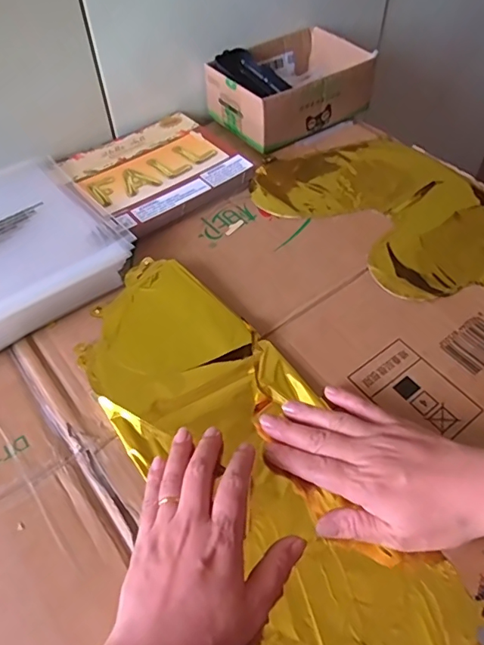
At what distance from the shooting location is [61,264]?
19.36 inches

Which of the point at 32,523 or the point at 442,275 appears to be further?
the point at 442,275

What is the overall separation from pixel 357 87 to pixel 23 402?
0.549m

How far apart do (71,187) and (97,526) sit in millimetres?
376

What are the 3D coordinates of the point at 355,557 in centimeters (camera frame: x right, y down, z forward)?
(7.7, 15.9, 34.4)

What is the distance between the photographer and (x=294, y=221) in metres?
0.552

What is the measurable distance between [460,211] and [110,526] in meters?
0.469

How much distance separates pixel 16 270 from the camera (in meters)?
0.494

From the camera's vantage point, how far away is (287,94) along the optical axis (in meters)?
0.592

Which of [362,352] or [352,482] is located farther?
[362,352]

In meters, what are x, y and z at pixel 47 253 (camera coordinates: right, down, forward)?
(-0.194, -0.069, 0.506)

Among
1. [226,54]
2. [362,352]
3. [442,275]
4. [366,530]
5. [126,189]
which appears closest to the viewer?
[366,530]

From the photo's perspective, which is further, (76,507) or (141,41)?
(141,41)

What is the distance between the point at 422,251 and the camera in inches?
20.24

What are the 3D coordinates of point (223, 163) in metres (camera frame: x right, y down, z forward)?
(-0.022, -0.186, 0.594)

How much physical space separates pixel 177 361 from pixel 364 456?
0.177 meters

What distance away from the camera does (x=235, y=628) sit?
292mm

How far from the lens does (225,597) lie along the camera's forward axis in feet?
0.965

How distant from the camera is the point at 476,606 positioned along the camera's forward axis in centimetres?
32.8

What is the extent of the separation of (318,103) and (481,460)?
47.8 centimetres

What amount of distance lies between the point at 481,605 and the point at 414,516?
7.5 centimetres

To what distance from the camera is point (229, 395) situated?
1.368ft

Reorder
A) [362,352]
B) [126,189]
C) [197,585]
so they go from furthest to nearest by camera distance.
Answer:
[126,189]
[362,352]
[197,585]
